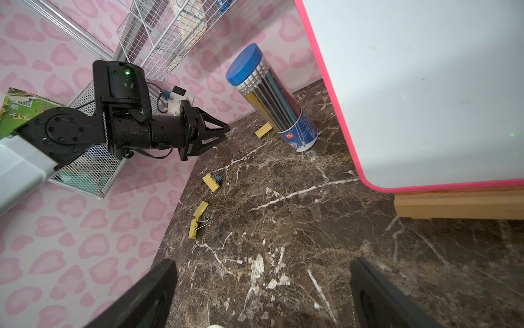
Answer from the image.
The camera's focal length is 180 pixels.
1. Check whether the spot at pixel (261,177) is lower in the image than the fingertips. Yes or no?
No.
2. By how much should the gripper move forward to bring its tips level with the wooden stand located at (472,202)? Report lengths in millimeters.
Counting only the direction the gripper points, the wooden stand located at (472,202) is ahead of the jaw tips by 64 mm.
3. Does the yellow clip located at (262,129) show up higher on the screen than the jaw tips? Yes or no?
Yes.
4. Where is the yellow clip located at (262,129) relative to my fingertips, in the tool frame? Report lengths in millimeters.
In the end effector's own frame, reaching the yellow clip located at (262,129) takes a move of 4 mm to the right, 60 mm down and 444 mm forward.
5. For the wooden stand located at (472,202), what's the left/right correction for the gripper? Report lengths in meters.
The lateral shift required before the jaws line up with the wooden stand located at (472,202) is 0.179 m to the right.
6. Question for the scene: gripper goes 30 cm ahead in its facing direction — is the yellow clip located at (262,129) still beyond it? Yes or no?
Yes.
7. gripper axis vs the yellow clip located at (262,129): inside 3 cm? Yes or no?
No.
